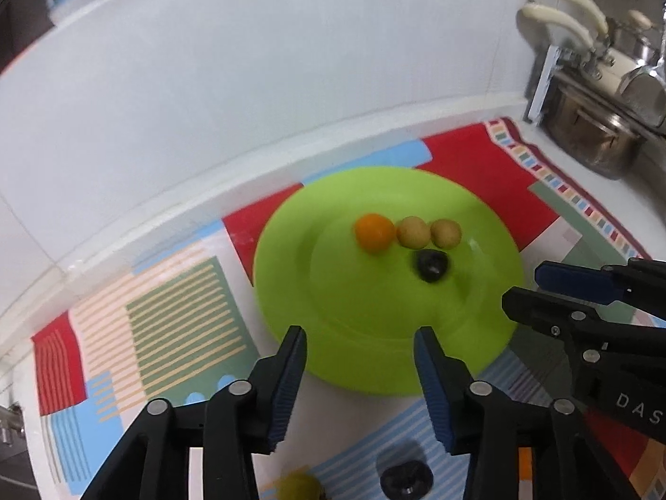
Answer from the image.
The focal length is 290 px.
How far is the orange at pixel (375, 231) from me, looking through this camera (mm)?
229
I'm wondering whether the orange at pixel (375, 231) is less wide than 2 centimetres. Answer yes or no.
No
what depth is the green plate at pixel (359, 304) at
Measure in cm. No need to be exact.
21
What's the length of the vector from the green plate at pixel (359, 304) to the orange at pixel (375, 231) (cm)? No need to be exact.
6
